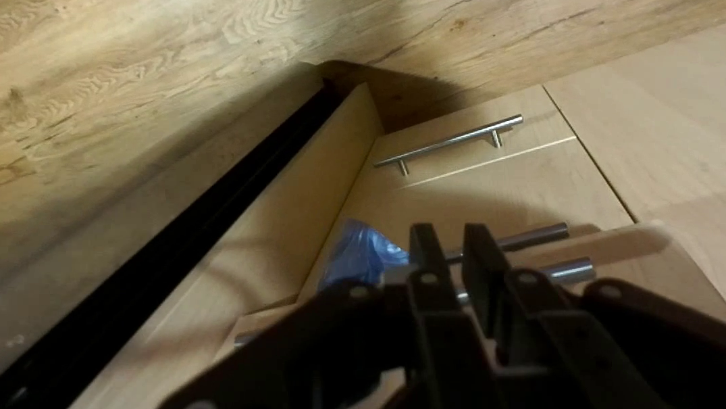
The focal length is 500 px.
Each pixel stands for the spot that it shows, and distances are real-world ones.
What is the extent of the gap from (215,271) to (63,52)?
963 mm

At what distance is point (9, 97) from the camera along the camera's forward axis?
1146 millimetres

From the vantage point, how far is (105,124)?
1.129 m

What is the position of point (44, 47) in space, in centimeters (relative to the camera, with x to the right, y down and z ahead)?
(-69.8, -34.4, 107.7)

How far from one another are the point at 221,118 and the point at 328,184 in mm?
157

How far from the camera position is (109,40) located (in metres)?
1.043

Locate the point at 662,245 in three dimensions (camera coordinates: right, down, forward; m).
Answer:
(0.162, 0.022, 0.271)

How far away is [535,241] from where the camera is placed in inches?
14.35

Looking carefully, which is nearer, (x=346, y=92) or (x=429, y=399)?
(x=429, y=399)

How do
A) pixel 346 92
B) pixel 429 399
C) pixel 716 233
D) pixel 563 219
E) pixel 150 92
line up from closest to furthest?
pixel 429 399
pixel 716 233
pixel 563 219
pixel 346 92
pixel 150 92

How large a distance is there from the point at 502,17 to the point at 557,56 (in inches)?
4.88

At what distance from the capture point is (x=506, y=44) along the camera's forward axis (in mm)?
916

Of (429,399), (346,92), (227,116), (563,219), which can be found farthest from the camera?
(346,92)

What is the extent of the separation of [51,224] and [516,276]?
1.052 feet

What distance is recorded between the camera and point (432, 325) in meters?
0.101

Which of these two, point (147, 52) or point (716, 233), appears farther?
point (147, 52)

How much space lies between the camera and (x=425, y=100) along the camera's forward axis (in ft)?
3.229

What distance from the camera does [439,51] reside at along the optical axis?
94.2 cm

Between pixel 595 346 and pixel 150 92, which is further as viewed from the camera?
pixel 150 92

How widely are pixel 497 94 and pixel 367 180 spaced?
1.288ft

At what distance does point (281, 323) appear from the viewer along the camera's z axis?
109 millimetres

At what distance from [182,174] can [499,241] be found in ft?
0.935

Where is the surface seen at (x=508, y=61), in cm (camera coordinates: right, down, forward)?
(27.1, -26.6, 92.9)
